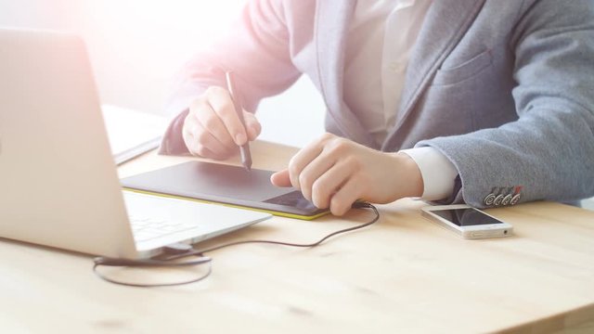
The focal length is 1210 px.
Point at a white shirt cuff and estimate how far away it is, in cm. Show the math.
Position in the image: (433, 172)
Endpoints: (419, 147), (447, 197)
Apparent span = √((447 - 419)² + (197 - 147)²) = 57 px
Physical span ≈ 7.1 cm
Distance from the camera = focal length × physical span / apparent span = 1210 × 7.1 / 57 = 150.7 cm
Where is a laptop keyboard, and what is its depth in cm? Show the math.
Position in the image: (156, 227)
Endpoints: (132, 228), (195, 226)
Apparent span = √((195 - 132)² + (228 - 226)²) = 63 px
Physical span ≈ 7.0 cm
Distance from the camera = focal length × physical span / apparent span = 1210 × 7.0 / 63 = 134.4 cm
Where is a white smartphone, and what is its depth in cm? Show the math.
Position in the image: (467, 221)
Endpoints: (421, 210), (511, 231)
Apparent span = √((511 - 421)² + (231 - 210)²) = 92 px
Physical span ≈ 11.0 cm
Distance from the camera = focal length × physical span / apparent span = 1210 × 11.0 / 92 = 144.7 cm
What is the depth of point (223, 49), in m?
2.11
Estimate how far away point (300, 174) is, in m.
1.48
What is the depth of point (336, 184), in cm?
146.1
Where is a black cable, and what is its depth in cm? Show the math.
Position in the image: (204, 258)
Endpoints: (101, 277), (377, 219)
Apparent span = √((377 - 101)² + (277 - 219)²) = 282 px
Physical span ≈ 29.3 cm
Distance from the camera = focal length × physical span / apparent span = 1210 × 29.3 / 282 = 125.7 cm
